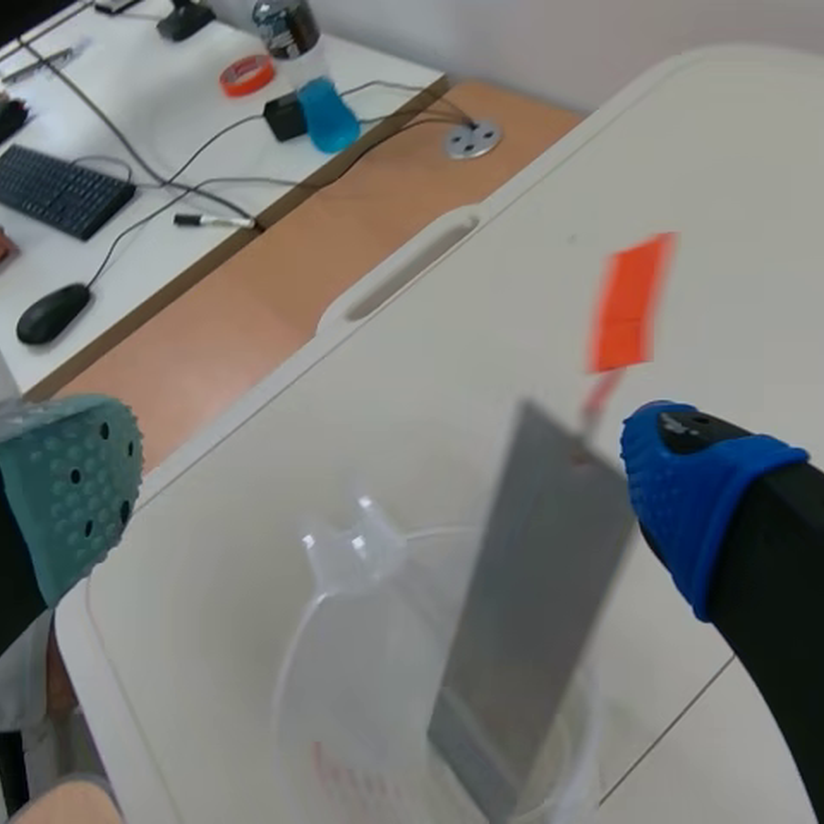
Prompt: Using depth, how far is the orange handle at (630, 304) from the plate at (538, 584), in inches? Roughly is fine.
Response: Roughly 8 inches.

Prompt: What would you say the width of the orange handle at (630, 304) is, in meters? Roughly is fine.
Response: 0.03 meters, roughly.

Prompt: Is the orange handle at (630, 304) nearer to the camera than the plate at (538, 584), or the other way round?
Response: The plate, I think.

